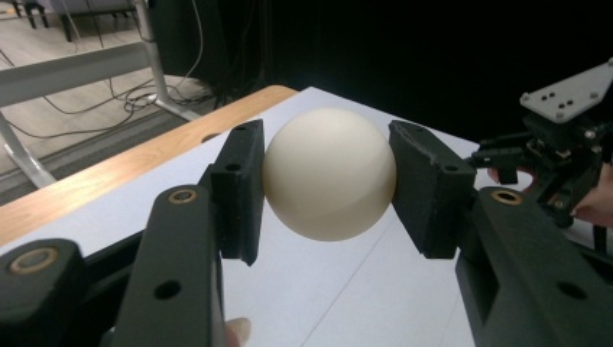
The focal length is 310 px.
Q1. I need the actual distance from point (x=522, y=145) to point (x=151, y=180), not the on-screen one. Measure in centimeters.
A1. 45.4 cm.

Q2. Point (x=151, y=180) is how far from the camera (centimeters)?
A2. 41.4 cm.

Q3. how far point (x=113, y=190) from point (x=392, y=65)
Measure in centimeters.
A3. 114.1 cm.

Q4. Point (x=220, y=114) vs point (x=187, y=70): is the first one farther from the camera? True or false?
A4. False.

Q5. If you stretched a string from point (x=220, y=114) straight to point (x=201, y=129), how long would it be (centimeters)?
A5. 6.1 cm.

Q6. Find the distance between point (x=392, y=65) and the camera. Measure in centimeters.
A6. 125.8 cm.

